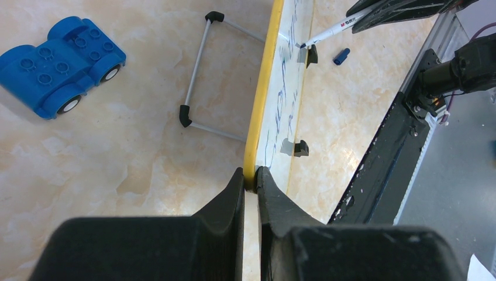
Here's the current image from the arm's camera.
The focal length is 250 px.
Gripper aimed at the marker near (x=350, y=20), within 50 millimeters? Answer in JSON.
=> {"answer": false}
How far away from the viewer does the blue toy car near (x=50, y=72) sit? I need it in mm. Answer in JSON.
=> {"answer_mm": 209}
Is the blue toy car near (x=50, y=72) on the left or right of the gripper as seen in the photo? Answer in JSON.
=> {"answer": "left"}
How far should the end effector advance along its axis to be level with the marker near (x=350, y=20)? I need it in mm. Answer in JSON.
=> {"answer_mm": 174}
